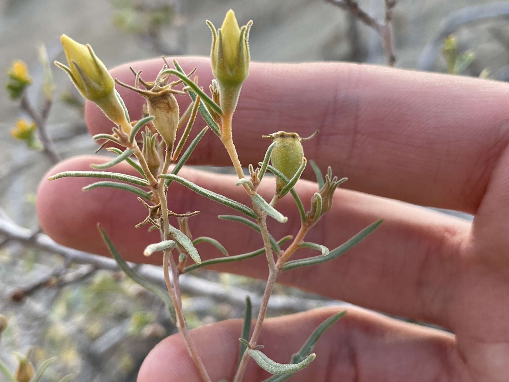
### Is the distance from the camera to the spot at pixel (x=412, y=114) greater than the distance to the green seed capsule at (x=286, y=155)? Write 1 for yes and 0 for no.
1

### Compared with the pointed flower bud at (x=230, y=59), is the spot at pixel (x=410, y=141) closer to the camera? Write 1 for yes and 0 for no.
0

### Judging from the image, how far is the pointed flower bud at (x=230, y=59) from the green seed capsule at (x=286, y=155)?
~19 mm

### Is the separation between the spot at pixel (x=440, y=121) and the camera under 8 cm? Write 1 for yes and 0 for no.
0

